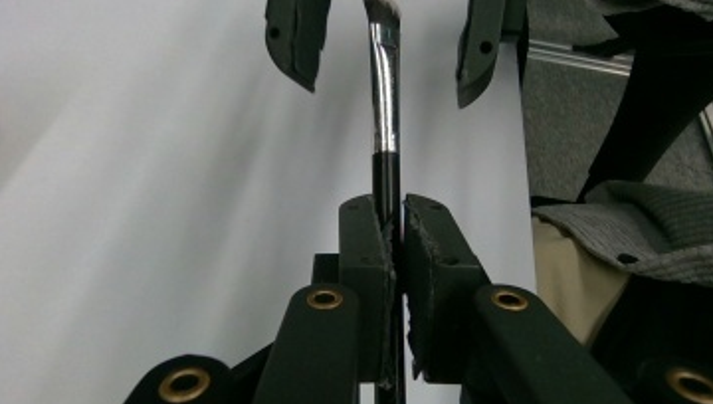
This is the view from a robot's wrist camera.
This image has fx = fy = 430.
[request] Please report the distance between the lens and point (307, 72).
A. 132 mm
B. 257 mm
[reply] A
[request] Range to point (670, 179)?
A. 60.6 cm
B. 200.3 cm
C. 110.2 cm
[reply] C
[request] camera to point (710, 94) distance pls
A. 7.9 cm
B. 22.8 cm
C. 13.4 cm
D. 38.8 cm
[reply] D
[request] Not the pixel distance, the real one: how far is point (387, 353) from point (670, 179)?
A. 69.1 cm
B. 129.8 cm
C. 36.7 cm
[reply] B
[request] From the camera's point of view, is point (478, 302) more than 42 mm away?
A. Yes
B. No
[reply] A
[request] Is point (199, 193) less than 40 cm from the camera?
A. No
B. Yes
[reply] B
